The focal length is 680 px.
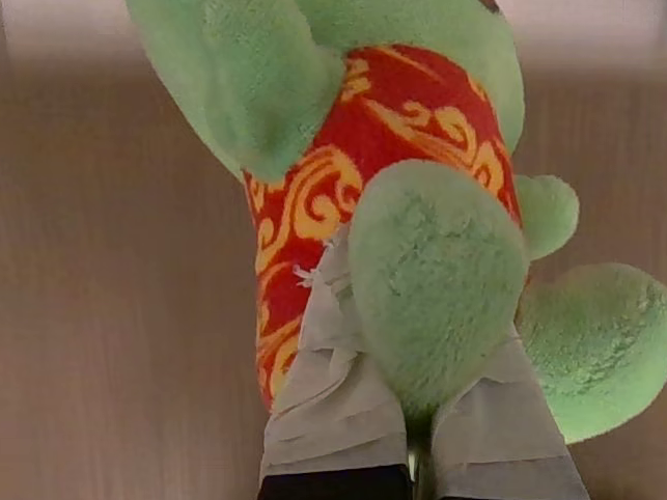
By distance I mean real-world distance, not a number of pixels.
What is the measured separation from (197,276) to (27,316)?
0.178 m

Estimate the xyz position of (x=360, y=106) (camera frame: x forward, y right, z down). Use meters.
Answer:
(0.132, 0.005, -0.028)

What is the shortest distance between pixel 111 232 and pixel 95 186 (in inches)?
2.00

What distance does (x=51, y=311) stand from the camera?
2.293 ft

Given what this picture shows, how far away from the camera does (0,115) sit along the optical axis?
0.678 m

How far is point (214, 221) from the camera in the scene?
739mm

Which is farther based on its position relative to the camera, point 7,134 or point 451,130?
point 7,134

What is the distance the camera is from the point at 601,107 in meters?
0.852

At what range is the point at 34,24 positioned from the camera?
0.635 metres

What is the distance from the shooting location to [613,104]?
0.856 metres

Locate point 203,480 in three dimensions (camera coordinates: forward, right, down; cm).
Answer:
(74.8, -14.6, 25.9)

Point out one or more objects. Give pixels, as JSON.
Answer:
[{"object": "green plush toy", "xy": [382, 149]}]

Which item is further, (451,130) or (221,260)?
(221,260)

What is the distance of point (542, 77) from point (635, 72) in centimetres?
12.5

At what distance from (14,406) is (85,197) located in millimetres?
229

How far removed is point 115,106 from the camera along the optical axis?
0.706m

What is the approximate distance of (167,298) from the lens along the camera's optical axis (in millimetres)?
730
